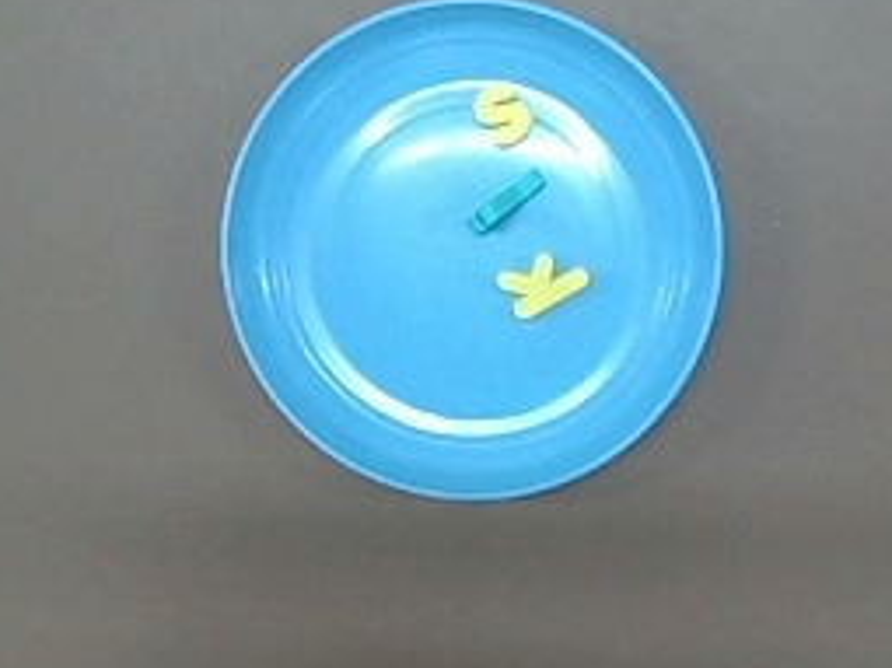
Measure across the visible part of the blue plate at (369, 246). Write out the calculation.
True span ≈ 19.8 cm
Opposite edges: (222, 248), (722, 248)
Span in pixels = 722 − 222 = 500 px
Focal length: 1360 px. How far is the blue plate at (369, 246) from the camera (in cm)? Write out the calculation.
Depth = focal length × true span ÷ span in pixels = 1360 × 19.8 ÷ 500 = 53.9 cm
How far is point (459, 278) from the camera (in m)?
0.552
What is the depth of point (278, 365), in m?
0.548
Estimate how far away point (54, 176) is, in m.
0.562
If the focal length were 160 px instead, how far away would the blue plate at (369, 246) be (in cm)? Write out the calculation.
Depth = focal length × true span ÷ span in pixels = 160 × 19.8 ÷ 500 = 6.3 cm
